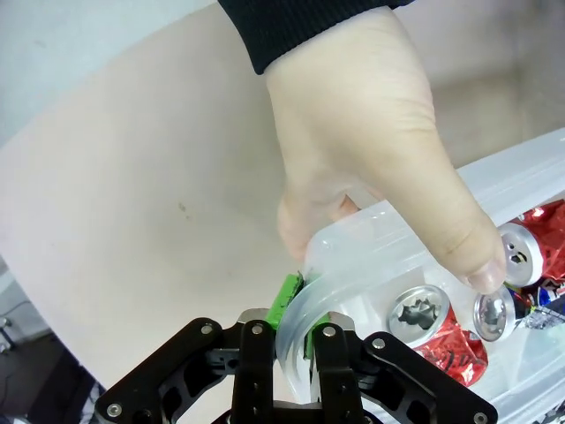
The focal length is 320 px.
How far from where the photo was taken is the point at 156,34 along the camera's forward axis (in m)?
0.252

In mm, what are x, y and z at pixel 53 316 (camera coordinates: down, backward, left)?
(152, -383, 349)

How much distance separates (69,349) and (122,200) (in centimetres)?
31.1

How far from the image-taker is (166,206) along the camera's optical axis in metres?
0.318

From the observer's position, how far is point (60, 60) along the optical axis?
252mm

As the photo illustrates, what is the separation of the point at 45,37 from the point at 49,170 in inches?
6.11

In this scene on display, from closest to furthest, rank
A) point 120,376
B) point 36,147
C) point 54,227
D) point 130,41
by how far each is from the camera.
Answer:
point 130,41, point 36,147, point 54,227, point 120,376

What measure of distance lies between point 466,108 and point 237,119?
23.3 centimetres

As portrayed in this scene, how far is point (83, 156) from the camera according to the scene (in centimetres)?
29.5

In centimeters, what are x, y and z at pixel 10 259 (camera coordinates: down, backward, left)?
(6.2, -34.4, 39.9)

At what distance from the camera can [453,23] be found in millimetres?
246

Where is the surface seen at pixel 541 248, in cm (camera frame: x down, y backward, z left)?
(2.1, -16.2, -17.2)

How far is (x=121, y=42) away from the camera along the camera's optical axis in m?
0.252

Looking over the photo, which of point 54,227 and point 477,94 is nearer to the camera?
point 477,94

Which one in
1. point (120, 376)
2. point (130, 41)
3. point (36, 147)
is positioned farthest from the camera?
point (120, 376)

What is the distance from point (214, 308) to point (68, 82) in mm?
309

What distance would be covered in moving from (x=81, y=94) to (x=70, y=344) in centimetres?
38.4

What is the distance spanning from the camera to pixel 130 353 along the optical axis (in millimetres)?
406

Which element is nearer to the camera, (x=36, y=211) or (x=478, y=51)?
(x=478, y=51)

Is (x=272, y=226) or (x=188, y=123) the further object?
(x=272, y=226)

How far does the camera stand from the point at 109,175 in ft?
0.997

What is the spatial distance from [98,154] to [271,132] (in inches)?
7.23

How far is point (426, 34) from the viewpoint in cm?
25.2
